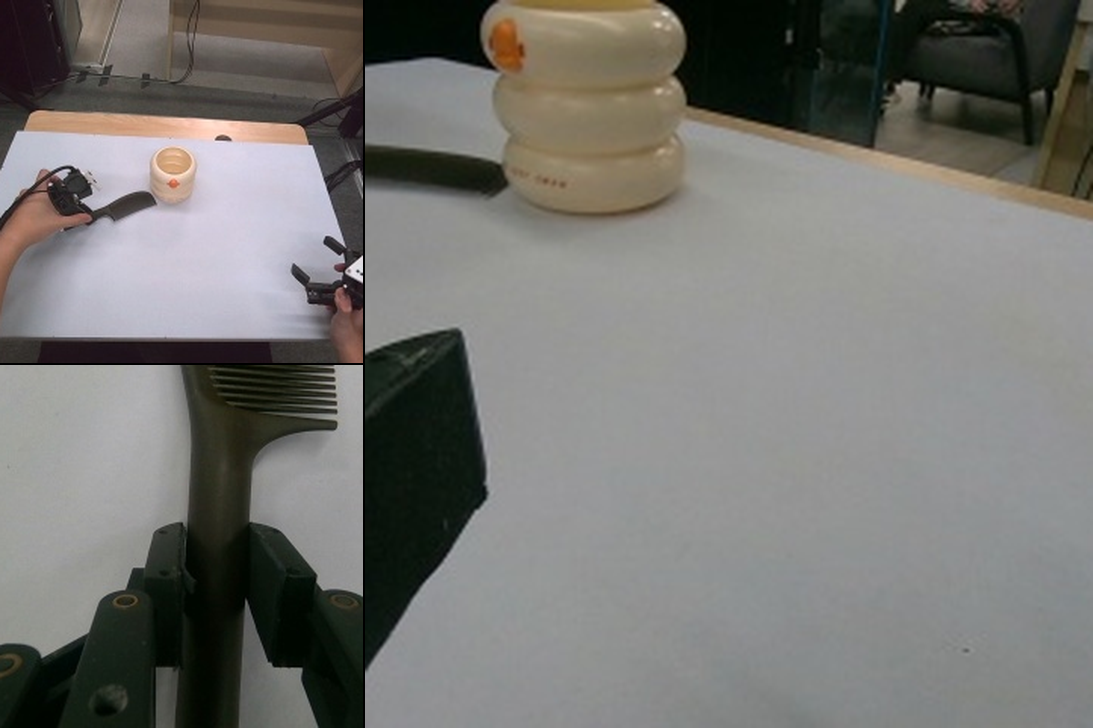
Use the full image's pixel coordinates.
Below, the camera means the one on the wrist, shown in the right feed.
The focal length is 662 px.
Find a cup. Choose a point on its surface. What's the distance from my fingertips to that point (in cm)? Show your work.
Where the fingertips would meet: pixel (810, 402), depth ≈ 11.2 cm
Cup: pixel (584, 105), depth ≈ 32.4 cm
Forward = object depth - fingertip depth = 32.4 - 11.2 = 21.2 cm
Right of the fingertips ≈ -9.4 cm
Down from the fingertips ≈ -13.4 cm
Straight-line distance = √(forward² + right² + down²) = √(21.2² + (-9.4)² + (-13.4)²) = 26.8 cm
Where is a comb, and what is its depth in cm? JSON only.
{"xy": [402, 165], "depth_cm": 38.2}
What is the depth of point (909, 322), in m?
0.283
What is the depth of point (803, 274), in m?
0.316
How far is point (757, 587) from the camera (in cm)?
16.8
